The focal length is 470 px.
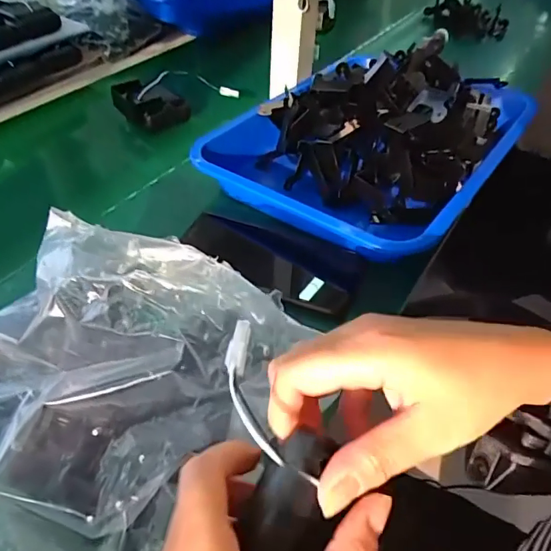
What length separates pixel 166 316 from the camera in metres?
0.268

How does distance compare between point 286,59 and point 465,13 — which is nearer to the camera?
point 286,59

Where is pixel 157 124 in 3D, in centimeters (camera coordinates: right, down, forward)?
(-14.9, -19.1, 59.8)

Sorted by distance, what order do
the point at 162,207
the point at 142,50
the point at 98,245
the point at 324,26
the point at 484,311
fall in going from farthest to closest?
1. the point at 484,311
2. the point at 324,26
3. the point at 142,50
4. the point at 162,207
5. the point at 98,245

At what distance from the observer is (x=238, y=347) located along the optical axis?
0.739ft

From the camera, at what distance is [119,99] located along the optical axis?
1.943ft

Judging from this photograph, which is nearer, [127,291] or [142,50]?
[127,291]

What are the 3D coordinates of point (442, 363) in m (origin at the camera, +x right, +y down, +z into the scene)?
(0.077, 0.040, 0.217)

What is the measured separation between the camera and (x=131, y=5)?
75.9 centimetres

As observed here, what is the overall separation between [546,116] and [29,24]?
4.723 feet

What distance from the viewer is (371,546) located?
0.190 meters

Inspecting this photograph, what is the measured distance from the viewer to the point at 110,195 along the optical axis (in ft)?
3.072

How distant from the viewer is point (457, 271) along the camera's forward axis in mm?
892

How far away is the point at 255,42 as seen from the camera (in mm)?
814

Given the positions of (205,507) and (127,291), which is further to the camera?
(127,291)

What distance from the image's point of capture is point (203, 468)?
0.205m

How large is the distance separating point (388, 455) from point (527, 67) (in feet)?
4.693

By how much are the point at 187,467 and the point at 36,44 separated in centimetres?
65.8

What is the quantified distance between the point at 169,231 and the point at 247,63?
39.2cm

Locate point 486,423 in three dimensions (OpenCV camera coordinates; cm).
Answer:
(9.7, 6.8, 21.7)

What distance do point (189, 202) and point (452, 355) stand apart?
43.8 centimetres

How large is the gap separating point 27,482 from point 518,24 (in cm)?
137.3

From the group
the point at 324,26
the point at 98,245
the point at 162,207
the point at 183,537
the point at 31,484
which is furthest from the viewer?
the point at 324,26
